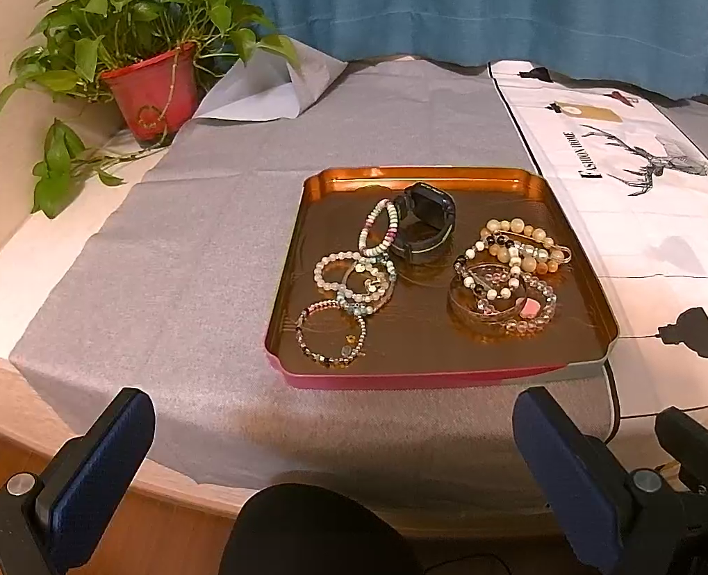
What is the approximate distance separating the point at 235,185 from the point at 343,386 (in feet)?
0.981

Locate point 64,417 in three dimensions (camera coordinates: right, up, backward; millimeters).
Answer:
(-300, -141, -360)

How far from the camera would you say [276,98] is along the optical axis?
2.014 ft

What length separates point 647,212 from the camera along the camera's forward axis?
382 mm

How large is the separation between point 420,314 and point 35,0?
2.275 feet

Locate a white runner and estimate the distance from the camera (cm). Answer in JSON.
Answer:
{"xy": [663, 225], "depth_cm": 36.5}

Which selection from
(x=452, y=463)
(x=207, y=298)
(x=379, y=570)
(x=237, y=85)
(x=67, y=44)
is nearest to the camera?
(x=379, y=570)

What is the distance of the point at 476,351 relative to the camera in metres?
0.287

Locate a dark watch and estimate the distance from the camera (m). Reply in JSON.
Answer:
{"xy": [426, 221], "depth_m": 0.375}

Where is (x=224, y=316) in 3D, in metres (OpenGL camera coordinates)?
(-0.103, -0.024, -0.330)

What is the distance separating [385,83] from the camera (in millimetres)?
682

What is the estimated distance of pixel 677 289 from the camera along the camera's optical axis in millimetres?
303

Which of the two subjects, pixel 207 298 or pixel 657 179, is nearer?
pixel 207 298

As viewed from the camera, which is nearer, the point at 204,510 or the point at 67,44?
the point at 67,44

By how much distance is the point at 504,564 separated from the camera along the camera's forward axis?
58.8 centimetres

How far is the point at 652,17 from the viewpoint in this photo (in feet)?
1.643

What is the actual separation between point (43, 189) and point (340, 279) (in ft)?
1.524

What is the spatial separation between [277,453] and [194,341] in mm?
107

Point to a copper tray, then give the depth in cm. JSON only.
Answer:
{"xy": [586, 312], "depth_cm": 29.9}

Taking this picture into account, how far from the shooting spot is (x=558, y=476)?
83 mm
